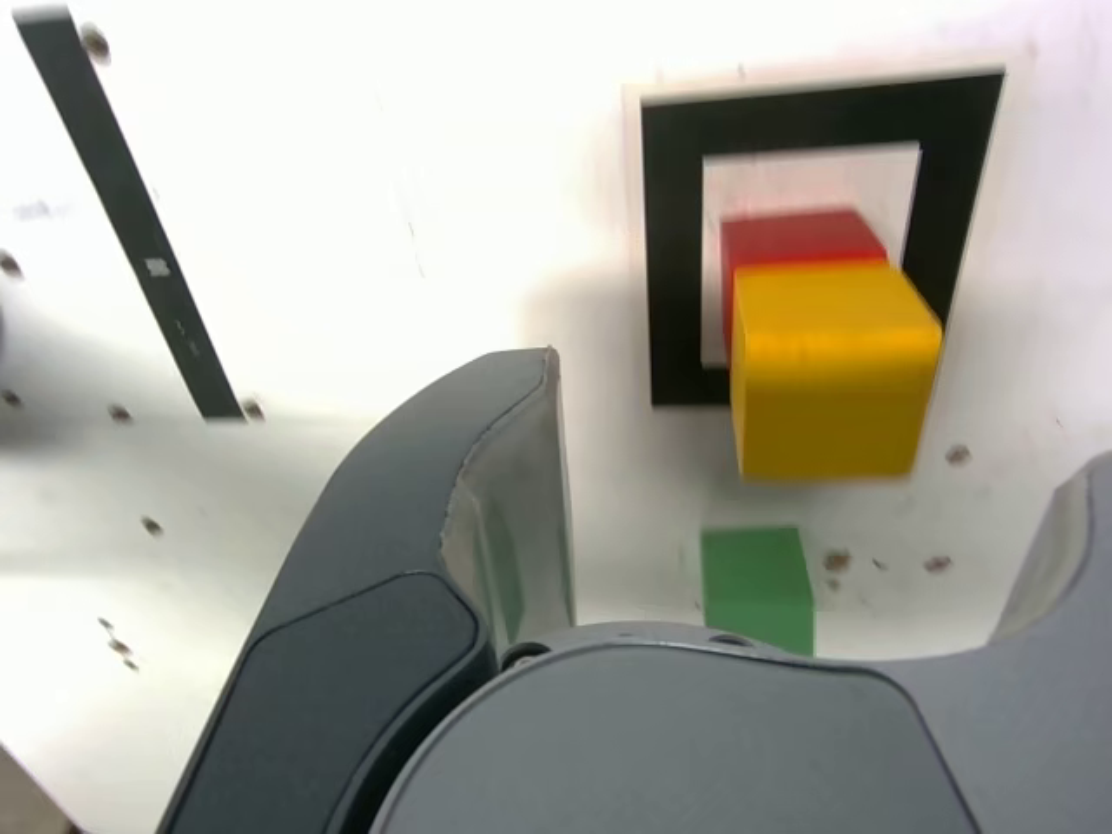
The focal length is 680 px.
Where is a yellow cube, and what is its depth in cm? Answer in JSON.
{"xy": [833, 369], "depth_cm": 14.6}
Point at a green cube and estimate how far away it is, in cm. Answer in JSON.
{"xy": [760, 582], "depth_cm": 26.1}
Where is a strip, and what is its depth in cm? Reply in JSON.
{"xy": [131, 209], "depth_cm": 23.8}
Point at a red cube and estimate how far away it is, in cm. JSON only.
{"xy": [791, 240], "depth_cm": 19.1}
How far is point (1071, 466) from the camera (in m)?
0.243
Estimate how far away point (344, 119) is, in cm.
21.1
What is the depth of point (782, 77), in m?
0.189
